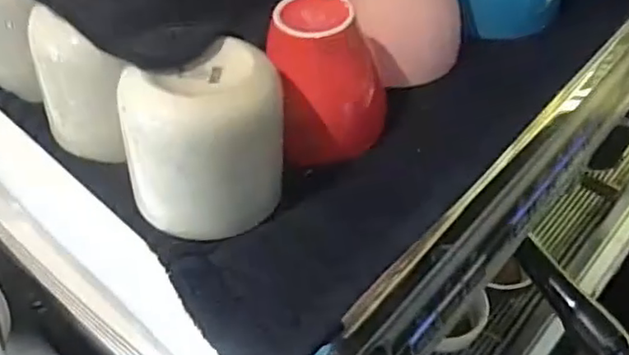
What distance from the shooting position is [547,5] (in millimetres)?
455

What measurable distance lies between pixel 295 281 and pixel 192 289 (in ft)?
0.17

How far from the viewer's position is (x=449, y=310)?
0.42 metres

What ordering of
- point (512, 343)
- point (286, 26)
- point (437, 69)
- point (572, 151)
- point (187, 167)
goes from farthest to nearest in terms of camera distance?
point (512, 343)
point (572, 151)
point (437, 69)
point (286, 26)
point (187, 167)

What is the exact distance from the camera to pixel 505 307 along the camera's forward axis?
26.21 inches

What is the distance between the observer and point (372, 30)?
401 mm

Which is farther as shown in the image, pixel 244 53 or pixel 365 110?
pixel 365 110

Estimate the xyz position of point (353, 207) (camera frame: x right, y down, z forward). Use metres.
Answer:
(0.022, 0.017, 0.358)

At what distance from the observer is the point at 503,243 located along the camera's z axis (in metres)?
0.46

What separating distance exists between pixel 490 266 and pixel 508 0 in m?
0.19

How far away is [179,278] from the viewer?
0.32 meters

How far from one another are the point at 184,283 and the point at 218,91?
98 mm

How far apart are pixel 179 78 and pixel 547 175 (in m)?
0.30

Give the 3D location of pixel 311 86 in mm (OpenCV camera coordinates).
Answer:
(-2, -52, 358)

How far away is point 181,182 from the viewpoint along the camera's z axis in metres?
0.31

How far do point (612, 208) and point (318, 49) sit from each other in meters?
0.57

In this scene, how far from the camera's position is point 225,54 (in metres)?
0.33

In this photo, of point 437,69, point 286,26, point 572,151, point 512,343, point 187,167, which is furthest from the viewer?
point 512,343

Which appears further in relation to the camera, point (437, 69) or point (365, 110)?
point (437, 69)

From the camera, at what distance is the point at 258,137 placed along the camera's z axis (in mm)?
326

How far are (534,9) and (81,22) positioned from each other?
12.32 inches

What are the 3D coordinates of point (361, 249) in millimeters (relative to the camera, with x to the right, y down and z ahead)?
(26, 39, 343)
